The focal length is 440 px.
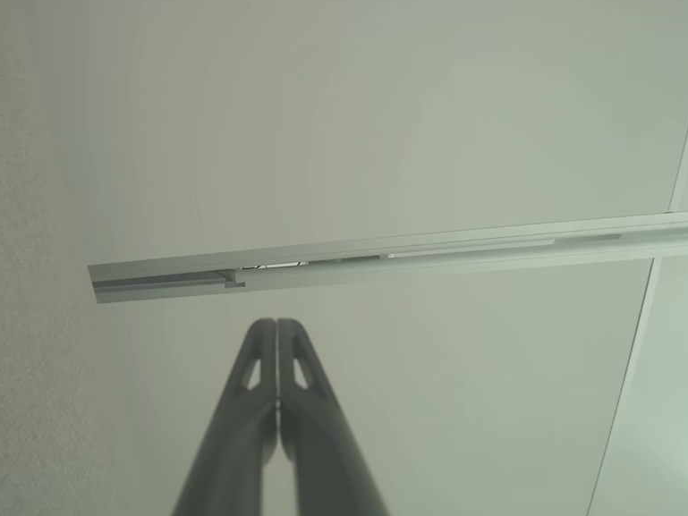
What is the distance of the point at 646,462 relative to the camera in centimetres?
100.9

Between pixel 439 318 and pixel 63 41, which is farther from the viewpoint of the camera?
pixel 439 318

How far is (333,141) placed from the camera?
669mm

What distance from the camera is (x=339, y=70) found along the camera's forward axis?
64.1cm

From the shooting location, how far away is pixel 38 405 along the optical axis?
9.20 inches

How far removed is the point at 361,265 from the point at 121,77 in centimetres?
45.5

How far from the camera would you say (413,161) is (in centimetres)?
70.3

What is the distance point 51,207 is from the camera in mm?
293

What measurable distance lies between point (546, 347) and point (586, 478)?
1.231 feet

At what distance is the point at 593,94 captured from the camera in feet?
2.394

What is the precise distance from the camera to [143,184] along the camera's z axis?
0.628m

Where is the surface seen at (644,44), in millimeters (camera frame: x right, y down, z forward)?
(442, -316, 724)

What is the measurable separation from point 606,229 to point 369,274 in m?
0.410

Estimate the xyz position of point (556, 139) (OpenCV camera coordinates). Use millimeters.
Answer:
(324, -181, 739)

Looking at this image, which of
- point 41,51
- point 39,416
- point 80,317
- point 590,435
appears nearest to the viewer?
point 39,416

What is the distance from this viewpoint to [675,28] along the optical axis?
2.383 ft

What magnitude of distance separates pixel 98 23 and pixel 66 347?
1.577ft

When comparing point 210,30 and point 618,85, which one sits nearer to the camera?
point 210,30

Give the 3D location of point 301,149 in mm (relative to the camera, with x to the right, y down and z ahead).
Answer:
(-65, -160, 662)

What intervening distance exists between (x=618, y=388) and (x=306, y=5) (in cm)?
90.7

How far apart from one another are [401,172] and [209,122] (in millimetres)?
295

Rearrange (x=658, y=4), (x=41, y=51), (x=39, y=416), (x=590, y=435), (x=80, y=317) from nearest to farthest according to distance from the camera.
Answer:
(x=39, y=416)
(x=80, y=317)
(x=41, y=51)
(x=658, y=4)
(x=590, y=435)

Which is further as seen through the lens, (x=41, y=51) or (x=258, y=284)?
(x=258, y=284)
